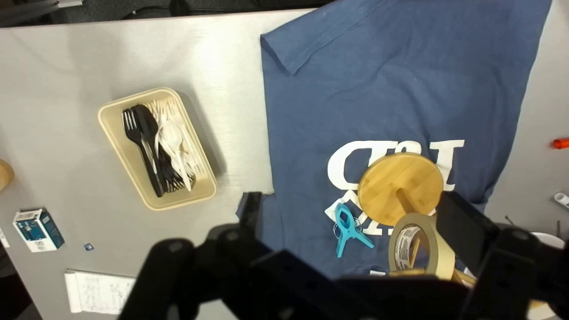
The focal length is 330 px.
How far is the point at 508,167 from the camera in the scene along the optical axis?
620mm

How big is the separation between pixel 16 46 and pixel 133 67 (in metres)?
0.196

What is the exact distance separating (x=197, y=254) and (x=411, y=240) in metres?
0.445

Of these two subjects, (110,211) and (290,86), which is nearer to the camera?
(290,86)

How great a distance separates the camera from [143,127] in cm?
59.3

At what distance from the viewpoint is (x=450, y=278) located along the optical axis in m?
0.433

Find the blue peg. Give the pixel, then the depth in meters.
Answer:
(350,230), 0.670 meters

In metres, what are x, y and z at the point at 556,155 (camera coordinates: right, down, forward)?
(0.501, -0.009, 0.604)

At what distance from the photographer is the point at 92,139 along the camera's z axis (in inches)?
24.60

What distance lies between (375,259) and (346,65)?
43.2cm

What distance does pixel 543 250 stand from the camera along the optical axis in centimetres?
11.2

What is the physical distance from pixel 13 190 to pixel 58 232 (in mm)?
123

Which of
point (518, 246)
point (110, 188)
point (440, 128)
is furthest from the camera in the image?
point (110, 188)

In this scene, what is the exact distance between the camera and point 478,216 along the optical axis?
0.128 meters

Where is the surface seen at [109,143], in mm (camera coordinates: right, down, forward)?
(-339, -33, 628)

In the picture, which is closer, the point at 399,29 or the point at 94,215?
the point at 399,29

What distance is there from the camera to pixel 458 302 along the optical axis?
86mm

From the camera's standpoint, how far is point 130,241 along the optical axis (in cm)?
73.1
